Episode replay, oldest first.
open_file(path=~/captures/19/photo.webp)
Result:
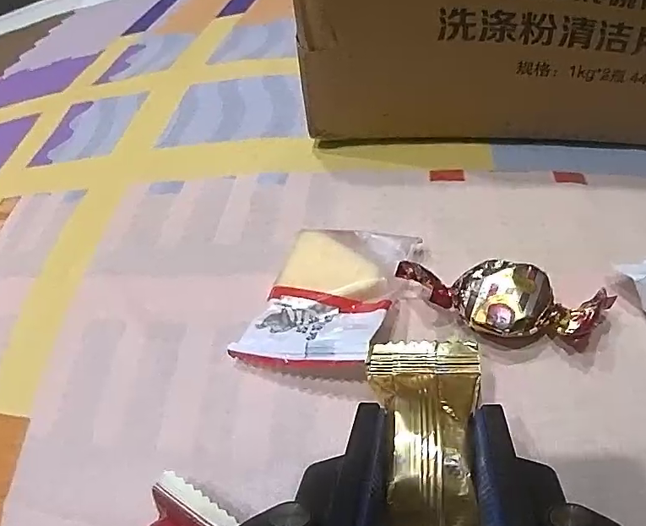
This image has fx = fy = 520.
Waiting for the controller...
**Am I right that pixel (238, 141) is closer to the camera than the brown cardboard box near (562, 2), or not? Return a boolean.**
False

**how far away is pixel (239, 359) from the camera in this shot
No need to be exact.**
15 centimeters from the camera.

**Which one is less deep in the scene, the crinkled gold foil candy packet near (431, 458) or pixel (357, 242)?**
The crinkled gold foil candy packet near (431, 458) is nearer the lens.

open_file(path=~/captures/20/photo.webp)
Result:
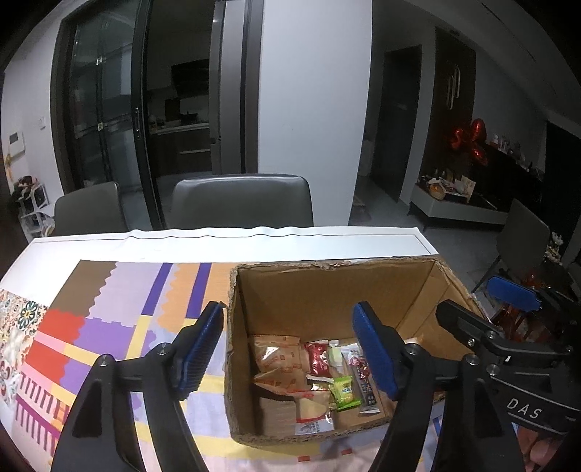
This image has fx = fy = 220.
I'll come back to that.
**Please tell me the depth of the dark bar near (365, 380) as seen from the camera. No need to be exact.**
It's 23 centimeters away.

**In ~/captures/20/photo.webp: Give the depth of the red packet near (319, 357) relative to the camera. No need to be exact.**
Maybe 25 centimeters.

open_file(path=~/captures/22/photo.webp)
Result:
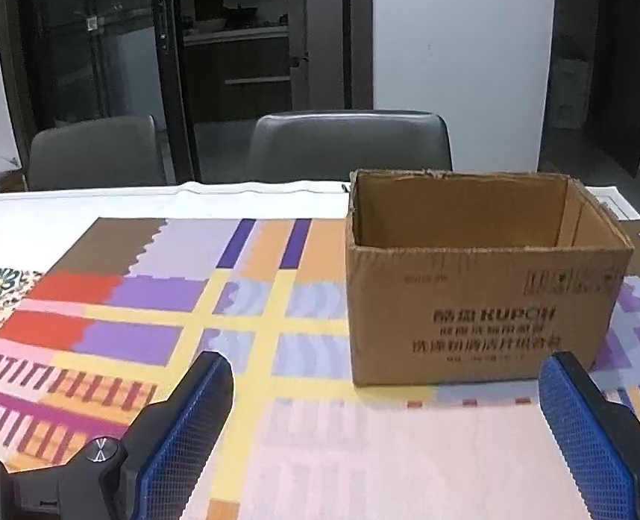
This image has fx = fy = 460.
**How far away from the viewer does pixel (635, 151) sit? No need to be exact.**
I'd estimate 240 centimeters.

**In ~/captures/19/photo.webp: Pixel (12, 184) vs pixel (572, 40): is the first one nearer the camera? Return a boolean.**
False

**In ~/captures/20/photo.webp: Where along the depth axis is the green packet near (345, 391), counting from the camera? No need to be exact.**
About 22 centimeters.

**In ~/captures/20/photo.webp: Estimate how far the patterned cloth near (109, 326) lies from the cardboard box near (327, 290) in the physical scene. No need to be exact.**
Estimated: 36 centimeters.

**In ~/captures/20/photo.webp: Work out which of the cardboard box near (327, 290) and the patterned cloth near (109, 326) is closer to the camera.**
The cardboard box sits closer.

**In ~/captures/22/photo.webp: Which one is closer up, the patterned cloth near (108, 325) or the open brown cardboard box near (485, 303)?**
The open brown cardboard box is closer.

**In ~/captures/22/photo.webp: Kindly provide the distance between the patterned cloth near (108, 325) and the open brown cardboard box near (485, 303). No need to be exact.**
Just about 42 centimeters.

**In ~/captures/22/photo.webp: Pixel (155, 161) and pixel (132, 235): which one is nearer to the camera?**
Pixel (132, 235).

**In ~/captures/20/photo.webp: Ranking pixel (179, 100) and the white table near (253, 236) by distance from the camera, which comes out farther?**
Probably pixel (179, 100).

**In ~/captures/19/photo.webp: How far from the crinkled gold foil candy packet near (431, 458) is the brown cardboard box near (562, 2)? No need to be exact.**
approx 16 centimeters

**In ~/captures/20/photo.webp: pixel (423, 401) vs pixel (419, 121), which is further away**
Pixel (419, 121) sits farther back.

